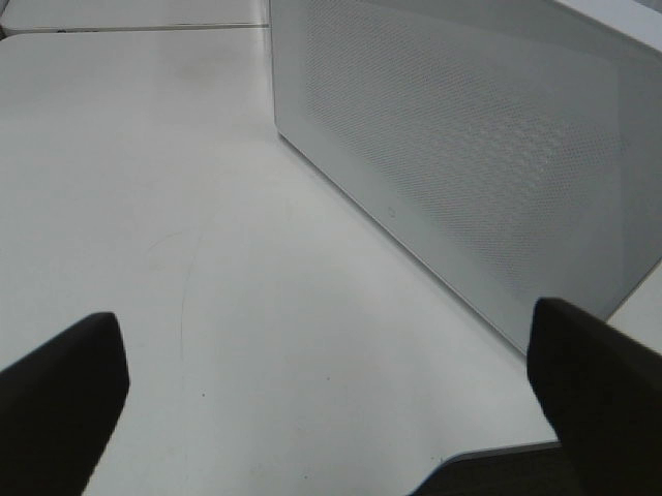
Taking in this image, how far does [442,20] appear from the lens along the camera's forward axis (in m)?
0.303

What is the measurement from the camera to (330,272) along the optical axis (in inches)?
17.71

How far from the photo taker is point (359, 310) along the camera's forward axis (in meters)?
0.426

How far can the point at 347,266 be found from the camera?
45.5 cm

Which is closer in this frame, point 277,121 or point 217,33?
point 277,121

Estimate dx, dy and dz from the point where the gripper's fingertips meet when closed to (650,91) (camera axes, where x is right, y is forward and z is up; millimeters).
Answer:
(142, 106, 91)

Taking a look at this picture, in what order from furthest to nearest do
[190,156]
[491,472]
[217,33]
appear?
[217,33]
[190,156]
[491,472]

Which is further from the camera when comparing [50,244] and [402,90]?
[50,244]

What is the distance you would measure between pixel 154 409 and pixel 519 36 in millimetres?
336

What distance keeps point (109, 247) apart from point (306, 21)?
0.858ft

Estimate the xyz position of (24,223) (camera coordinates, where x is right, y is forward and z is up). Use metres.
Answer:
(-0.281, 0.475, 0.001)

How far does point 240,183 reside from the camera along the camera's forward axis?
518 millimetres

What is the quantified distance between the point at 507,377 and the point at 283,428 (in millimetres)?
173

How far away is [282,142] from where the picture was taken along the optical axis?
1.842ft

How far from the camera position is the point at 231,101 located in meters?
0.605

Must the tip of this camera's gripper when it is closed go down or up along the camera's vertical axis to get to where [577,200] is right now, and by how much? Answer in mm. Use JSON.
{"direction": "up", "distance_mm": 45}

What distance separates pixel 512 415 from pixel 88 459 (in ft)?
1.105

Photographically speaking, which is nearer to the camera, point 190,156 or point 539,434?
point 539,434

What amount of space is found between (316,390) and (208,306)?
11.4 centimetres

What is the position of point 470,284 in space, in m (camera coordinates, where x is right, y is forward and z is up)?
(0.113, 0.410, -0.048)

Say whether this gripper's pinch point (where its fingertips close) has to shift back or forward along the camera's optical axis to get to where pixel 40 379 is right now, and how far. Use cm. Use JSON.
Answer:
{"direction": "back", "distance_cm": 3.2}

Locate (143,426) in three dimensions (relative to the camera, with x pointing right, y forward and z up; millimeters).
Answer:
(-130, 360, -141)

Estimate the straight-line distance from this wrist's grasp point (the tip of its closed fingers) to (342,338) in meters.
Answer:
0.294

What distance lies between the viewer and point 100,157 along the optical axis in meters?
0.536

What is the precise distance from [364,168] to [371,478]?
0.799ft

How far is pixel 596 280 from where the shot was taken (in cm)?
30.0

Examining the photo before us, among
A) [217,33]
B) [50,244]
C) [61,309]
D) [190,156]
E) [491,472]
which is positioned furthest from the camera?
[217,33]
